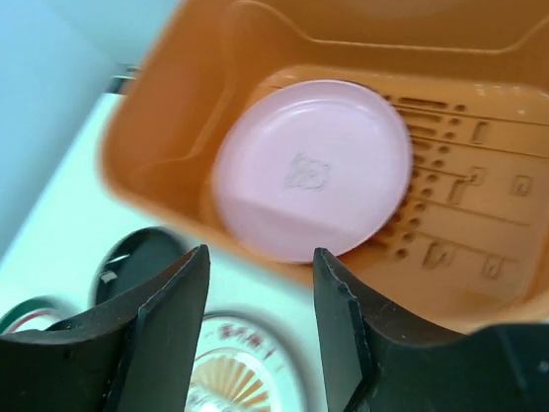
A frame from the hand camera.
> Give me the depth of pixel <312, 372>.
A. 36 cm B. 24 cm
A
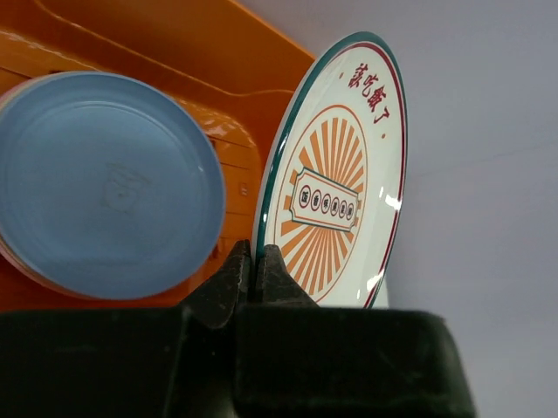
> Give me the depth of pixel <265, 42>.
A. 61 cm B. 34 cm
B
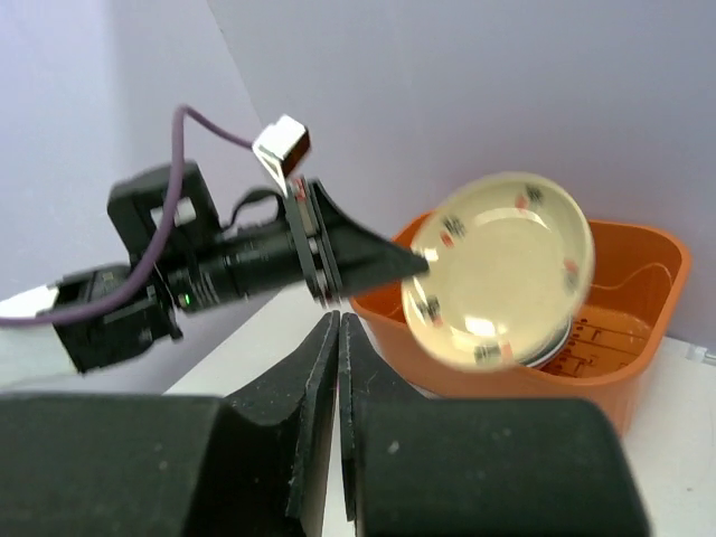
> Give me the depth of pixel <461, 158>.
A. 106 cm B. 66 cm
B
